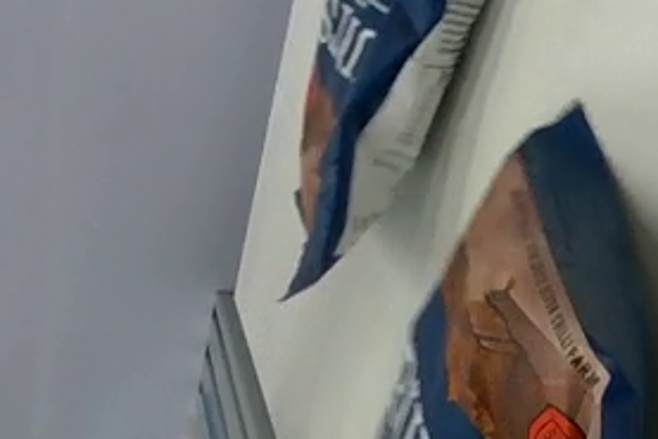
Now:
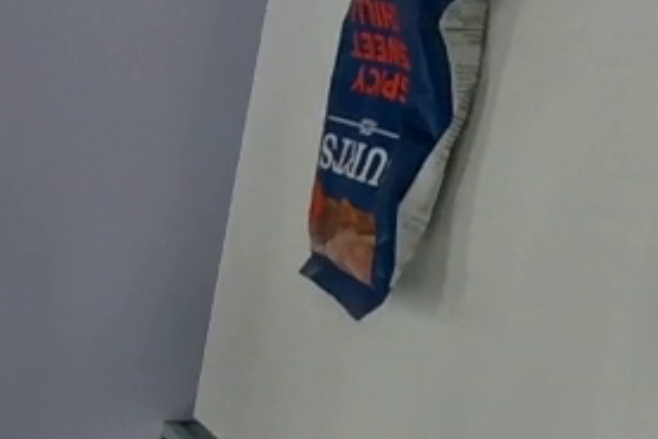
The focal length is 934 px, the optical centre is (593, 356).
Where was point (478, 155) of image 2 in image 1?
[492, 65]
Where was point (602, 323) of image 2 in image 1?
hidden
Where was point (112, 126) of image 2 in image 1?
out of view
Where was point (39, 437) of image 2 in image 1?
[72, 299]
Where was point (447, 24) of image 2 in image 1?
out of view
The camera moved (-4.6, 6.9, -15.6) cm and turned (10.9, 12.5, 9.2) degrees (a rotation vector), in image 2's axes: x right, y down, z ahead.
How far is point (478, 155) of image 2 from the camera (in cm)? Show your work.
Match in image 1: (492, 65)
Lens distortion: small
With the camera's turn undone = (492, 65) rotated by (-10.9, -12.5, -9.2) degrees = (253, 277)
Parallax in x = 253 - 478 = -225 px
Pixels from centre = 253 - 593 = -340 px
Depth = (focal length * move right - pixels from centre * move ahead) / parallax = (934 * (-4.6) - (-340) * (-15.6)) / (-225) = (-4296.4 - 5304) / (-225) = -9600.4 / (-225) = 42.7 cm
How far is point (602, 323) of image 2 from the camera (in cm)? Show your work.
Match in image 1: hidden, so can't triangulate
Estimated depth: about 35.9 cm
